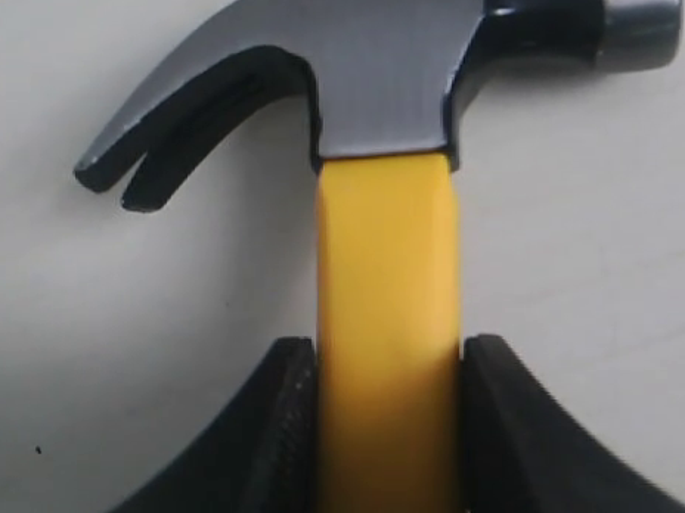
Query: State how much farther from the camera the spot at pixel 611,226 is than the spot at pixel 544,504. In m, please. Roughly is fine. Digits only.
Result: 0.08
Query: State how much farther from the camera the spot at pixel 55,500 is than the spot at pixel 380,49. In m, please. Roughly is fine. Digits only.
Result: 0.08
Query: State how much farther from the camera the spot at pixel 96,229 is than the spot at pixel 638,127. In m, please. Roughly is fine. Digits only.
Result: 0.04
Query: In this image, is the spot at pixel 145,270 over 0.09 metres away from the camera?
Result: yes
